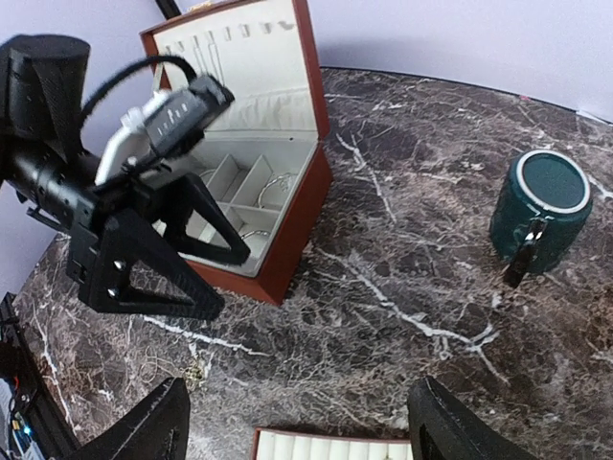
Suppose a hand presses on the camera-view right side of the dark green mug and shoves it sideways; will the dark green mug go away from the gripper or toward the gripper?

toward the gripper

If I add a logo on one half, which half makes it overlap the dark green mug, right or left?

right

